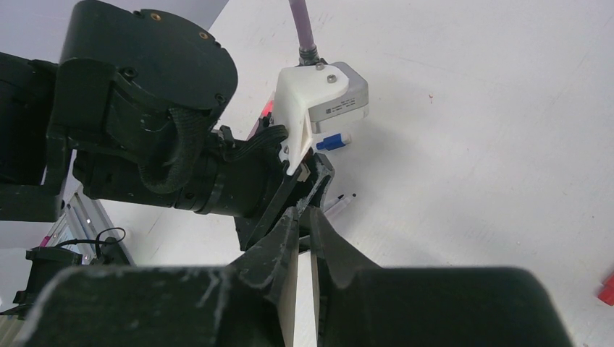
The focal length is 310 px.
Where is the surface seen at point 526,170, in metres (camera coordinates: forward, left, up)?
(0.269, -0.190, 0.005)

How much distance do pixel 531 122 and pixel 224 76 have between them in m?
0.27

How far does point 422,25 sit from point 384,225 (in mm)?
246

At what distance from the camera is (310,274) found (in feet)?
1.10

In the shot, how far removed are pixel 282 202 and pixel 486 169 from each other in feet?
0.64

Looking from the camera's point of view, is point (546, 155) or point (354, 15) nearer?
point (546, 155)

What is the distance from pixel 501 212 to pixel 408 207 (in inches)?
3.10

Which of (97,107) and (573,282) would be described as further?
(573,282)

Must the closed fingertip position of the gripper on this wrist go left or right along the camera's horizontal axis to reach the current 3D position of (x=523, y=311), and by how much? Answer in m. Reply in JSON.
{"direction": "right", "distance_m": 0.023}

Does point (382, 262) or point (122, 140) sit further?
point (382, 262)

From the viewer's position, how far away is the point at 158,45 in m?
0.14

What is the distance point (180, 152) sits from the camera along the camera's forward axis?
154mm

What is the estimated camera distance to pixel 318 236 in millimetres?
104

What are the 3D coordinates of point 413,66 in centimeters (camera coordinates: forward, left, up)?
(35.9, -12.2, 12.6)

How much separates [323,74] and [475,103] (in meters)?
0.19

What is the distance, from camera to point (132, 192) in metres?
0.19

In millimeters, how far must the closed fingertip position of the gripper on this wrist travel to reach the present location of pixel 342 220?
196

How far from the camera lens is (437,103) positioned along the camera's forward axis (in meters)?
0.33

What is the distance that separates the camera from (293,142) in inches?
7.90

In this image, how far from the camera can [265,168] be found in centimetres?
22.4

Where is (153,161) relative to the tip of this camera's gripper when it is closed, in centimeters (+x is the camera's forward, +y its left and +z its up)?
(1.0, 7.7, 2.5)

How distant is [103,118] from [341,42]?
0.36m

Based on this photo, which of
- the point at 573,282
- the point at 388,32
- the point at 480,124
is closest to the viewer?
the point at 573,282

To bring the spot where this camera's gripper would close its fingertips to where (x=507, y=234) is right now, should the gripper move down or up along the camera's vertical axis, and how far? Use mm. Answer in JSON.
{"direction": "down", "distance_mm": 31}

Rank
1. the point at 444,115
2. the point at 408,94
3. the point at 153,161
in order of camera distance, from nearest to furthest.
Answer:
1. the point at 153,161
2. the point at 444,115
3. the point at 408,94

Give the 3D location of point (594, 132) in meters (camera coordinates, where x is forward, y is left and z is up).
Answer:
(0.254, -0.235, 0.036)

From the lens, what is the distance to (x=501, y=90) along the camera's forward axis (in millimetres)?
302
